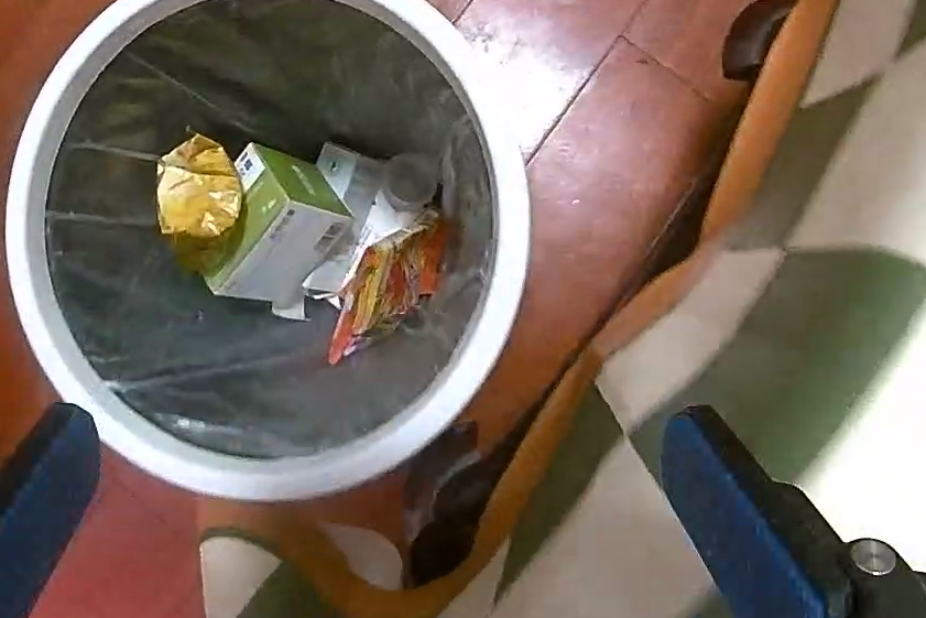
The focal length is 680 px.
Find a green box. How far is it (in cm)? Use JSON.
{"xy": [281, 229], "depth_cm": 41.4}
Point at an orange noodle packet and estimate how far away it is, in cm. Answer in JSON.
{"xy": [391, 290], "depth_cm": 48.4}
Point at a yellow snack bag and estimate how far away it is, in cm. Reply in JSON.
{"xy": [198, 196], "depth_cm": 38.2}
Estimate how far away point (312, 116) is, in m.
0.442
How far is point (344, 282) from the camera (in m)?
0.496
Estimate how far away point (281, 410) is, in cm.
34.6
